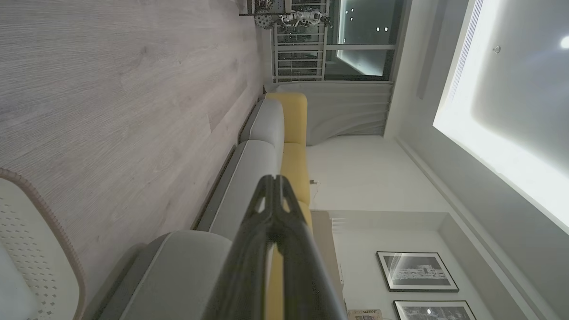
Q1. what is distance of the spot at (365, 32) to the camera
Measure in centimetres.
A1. 366.0

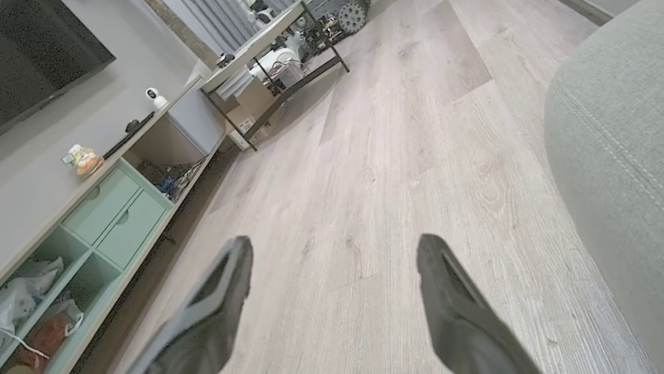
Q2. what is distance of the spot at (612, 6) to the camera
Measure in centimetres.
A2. 80.7

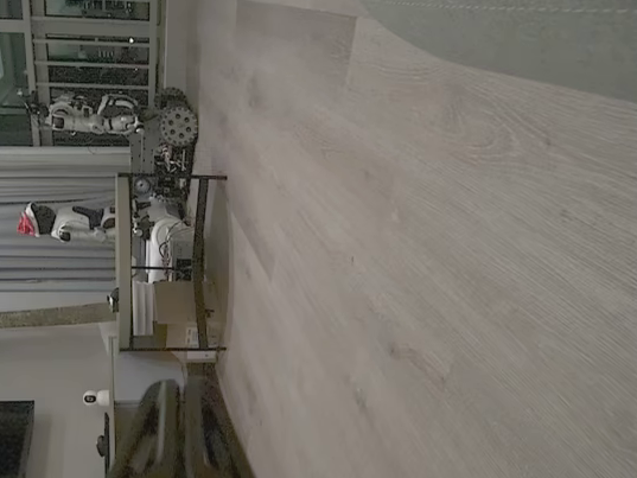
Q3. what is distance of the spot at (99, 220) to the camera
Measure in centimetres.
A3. 343.0

